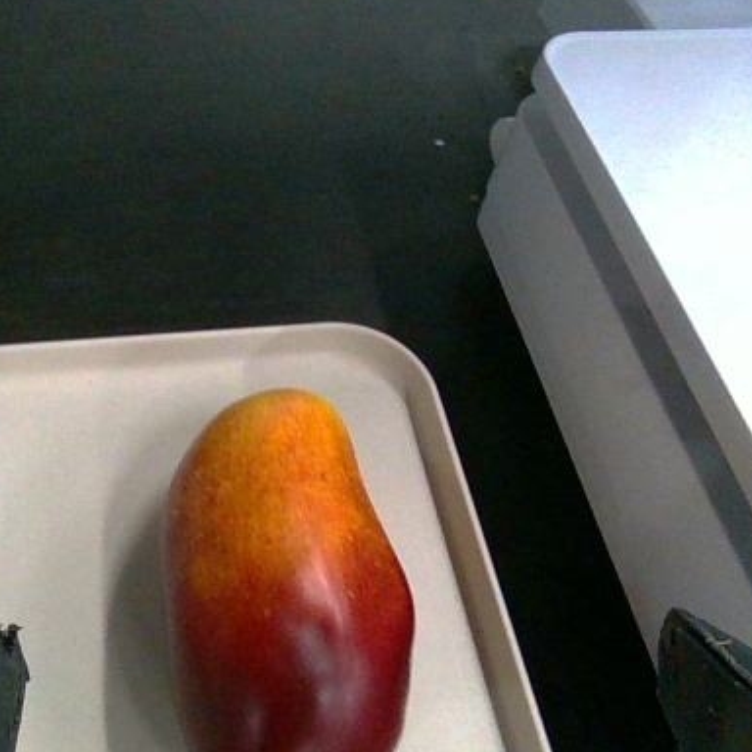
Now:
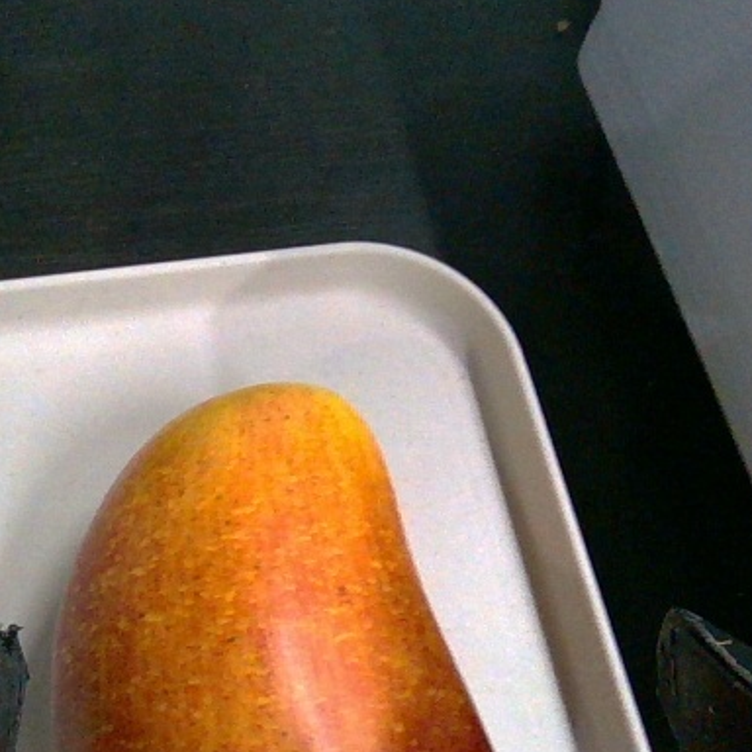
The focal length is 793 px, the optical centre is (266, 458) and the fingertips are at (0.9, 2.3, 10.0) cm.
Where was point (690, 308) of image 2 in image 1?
[536, 364]
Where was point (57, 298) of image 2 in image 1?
[148, 349]
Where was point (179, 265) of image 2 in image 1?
[223, 332]
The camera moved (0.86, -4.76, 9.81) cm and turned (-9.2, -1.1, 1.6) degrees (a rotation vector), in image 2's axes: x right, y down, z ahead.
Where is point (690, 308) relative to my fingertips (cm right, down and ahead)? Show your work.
Match in image 1: (536, 364)
Lens distortion: small
Without the rotation = (536, 364) rotated by (9.2, 1.1, -1.6) degrees = (558, 222)
Shift in x = 558 - 690 = -132 px
Pixels from centre = 558 - 266 = 292 px
Depth = (focal length × move right - pixels from centre × move ahead) / shift = (793 × 0.86 - 292 × 9.81) / (-132) = (681.98 - 2864.52) / (-132) = -2182.54 / (-132) = 16.5 cm
Right of the camera = (x - centre x) × depth / focal length = (690 - 266) × 16.5 / 793 = 8.8 cm
Down from the camera = (y - centre y) × depth / focal length = (308 - 458) × 16.5 / 793 = -3.1 cm
Offset = (right, down, depth) - fingertips = (8.8, -3.1, 16.5) - (0.9, 2.3, 10.0) = (7.9, -5.4, 6.5) cm
Between the fingers? no
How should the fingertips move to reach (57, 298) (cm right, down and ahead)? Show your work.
Match in image 1: (148, 349)
Lens distortion: small
Without the rotation = (148, 349) rotated by (9.2, 1.1, -1.6) degrees = (155, 219)
Shift in x = 155 - 57 = 98 px
Pixels from centre = 155 - 266 = -111 px
Depth = (focal length × move right - pixels from centre × move ahead) / shift = (793 × 0.86 - (-111) × 9.81) / 98 = (681.98 - (-1088.91)) / 98 = 1770.89 / 98 = 18.1 cm
Right of the camera = (x - centre x) × depth / focal length = (57 - 266) × 18.1 / 793 = -4.8 cm
Down from the camera = (y - centre y) × depth / focal length = (298 - 458) × 18.1 / 793 = -3.7 cm
Offset = (right, down, depth) - fingertips = (-4.8, -3.7, 18.1) - (0.9, 2.3, 10.0) = (-5.7, -6.0, 8.1) cm
Between the fingers? no
